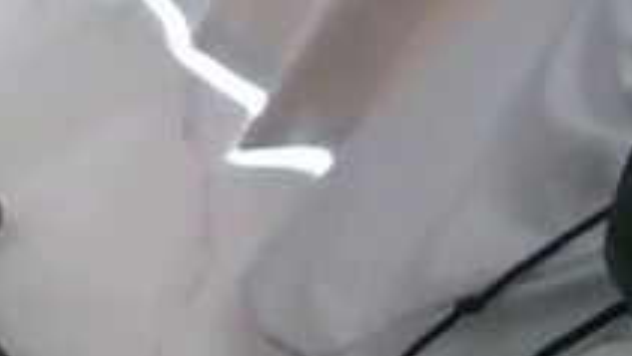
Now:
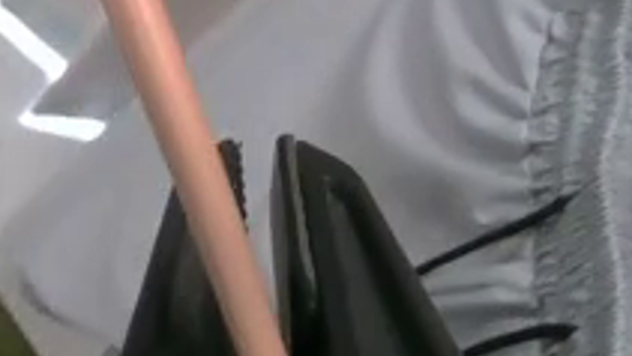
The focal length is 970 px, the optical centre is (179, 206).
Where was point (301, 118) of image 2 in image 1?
[470, 115]
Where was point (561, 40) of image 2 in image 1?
out of view
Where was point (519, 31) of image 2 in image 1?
out of view
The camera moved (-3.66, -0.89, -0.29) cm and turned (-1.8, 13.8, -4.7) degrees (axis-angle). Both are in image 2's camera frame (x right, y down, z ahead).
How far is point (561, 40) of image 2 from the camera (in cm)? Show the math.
Same point in image 1: out of view, so can't triangulate
Depth by eye ≈ 40.1 cm
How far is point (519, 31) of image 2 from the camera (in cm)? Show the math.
Same point in image 1: out of view, so can't triangulate
Depth by eye ≈ 42.0 cm
